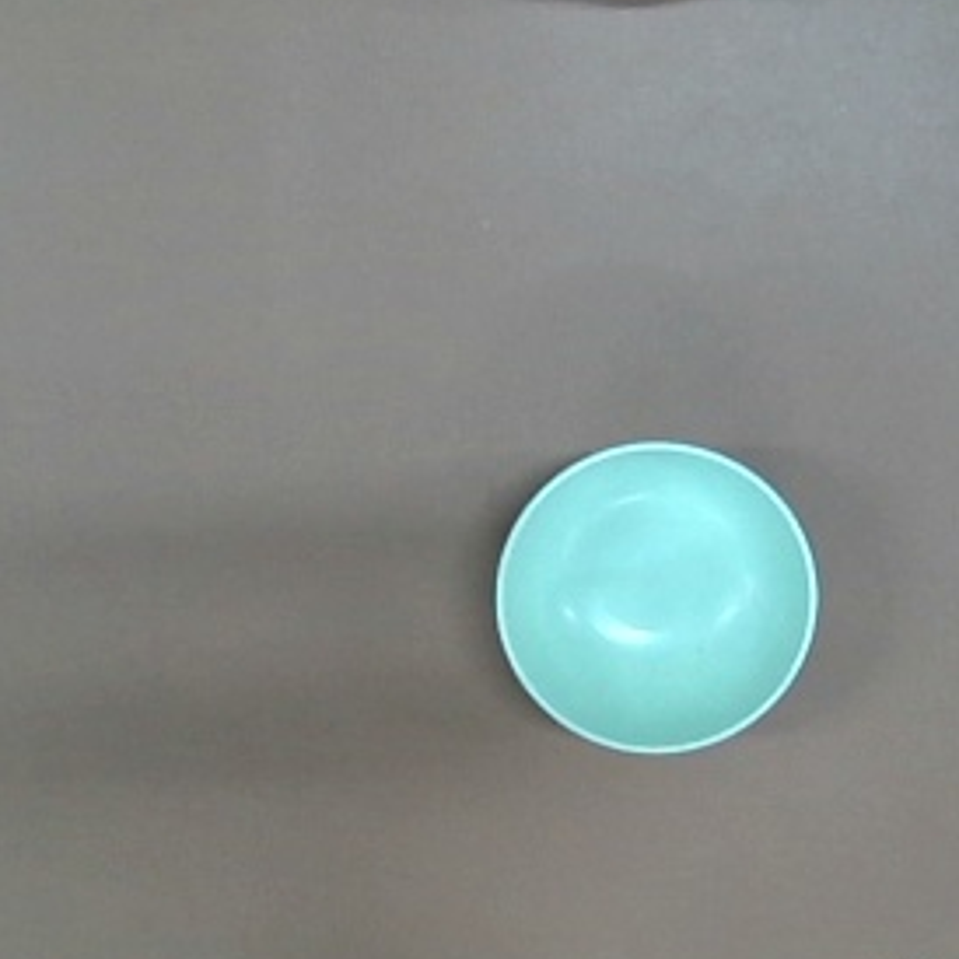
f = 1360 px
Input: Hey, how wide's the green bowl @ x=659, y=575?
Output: 13.8 cm.
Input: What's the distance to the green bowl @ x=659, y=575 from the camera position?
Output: 61.3 cm.
